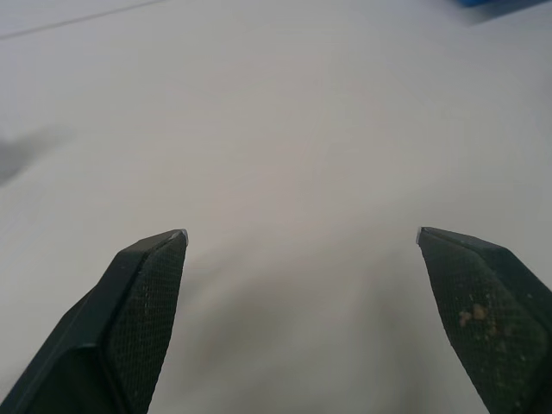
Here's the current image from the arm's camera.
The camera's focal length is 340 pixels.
<question>Tell me if pixel (x=169, y=304) is farther away than pixel (x=122, y=329). Write 1 for yes and 0 for no.</question>
<answer>1</answer>
<question>Estimate how far from the lens pixel (x=122, y=285) is. In cm, please. A rough figure will do.</question>
<answer>That's 7 centimetres.</answer>
<question>distance pixel (x=122, y=329) and pixel (x=127, y=277)
In cm, please. A rough figure will do.</question>
<answer>approx 1 centimetre</answer>
<question>How far does the camera sit from pixel (x=129, y=268) in cm? A rough figure will do.</question>
<answer>Looks like 7 centimetres.</answer>
<question>Depth reading at pixel (x=135, y=360) in cm? A rough figure will do.</question>
<answer>About 7 centimetres.</answer>
<question>Estimate the distance from the camera to pixel (x=127, y=277). In cm, please. A rough figure will do.</question>
<answer>7 centimetres, roughly.</answer>
<question>How far does pixel (x=506, y=296) lie from the point of view of this shot in cm? A rough figure will do.</question>
<answer>Approximately 6 centimetres.</answer>
<question>what is distance between pixel (x=135, y=360) and pixel (x=169, y=304)
In cm, please. A rough figure will do.</question>
<answer>My estimate is 2 centimetres.</answer>
